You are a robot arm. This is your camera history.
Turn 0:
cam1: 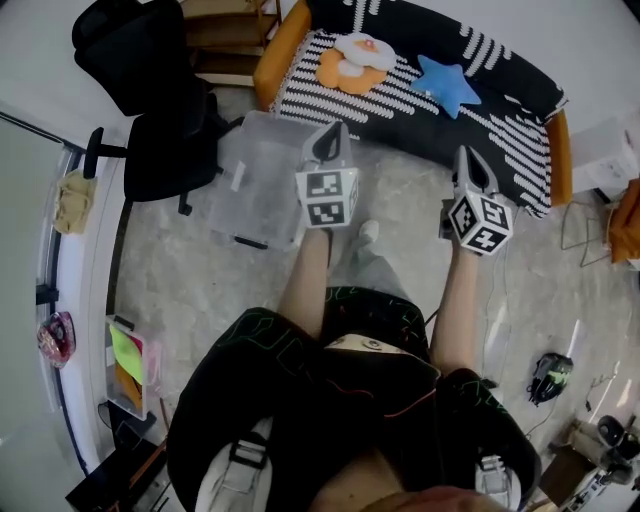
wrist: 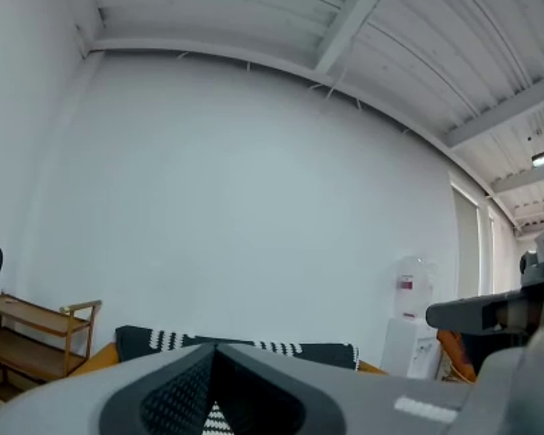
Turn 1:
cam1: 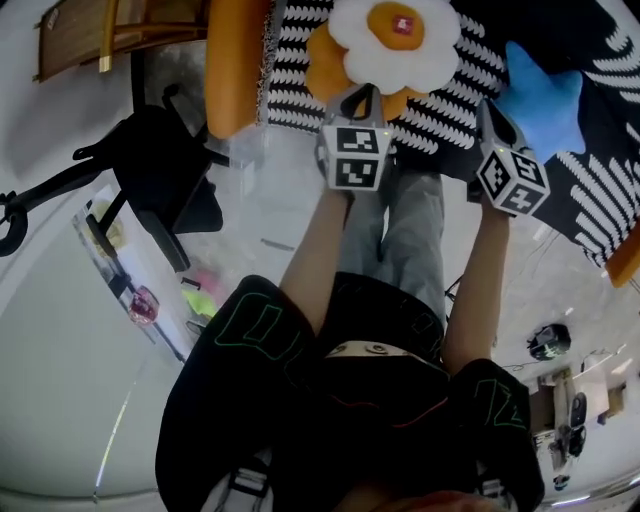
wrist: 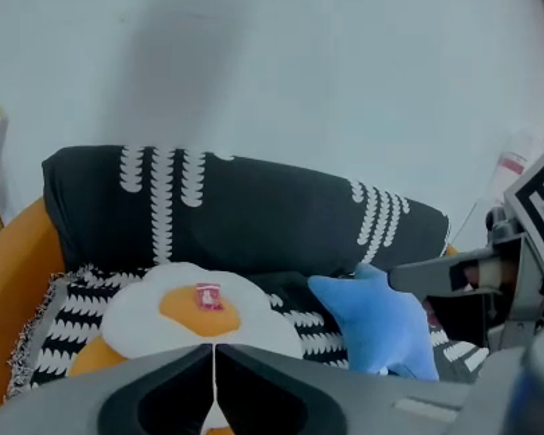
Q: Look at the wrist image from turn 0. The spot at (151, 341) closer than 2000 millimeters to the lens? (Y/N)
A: Y
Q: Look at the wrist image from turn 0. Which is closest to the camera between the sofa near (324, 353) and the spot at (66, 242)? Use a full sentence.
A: Comparing the sofa near (324, 353) and the spot at (66, 242), the smaller distance from the camera belongs to the spot at (66, 242).
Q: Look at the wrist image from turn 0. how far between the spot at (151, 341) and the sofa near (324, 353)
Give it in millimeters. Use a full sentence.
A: Going straight from the spot at (151, 341) to the sofa near (324, 353) covers 1032 millimeters.
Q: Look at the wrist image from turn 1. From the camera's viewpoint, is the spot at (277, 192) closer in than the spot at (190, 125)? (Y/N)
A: N
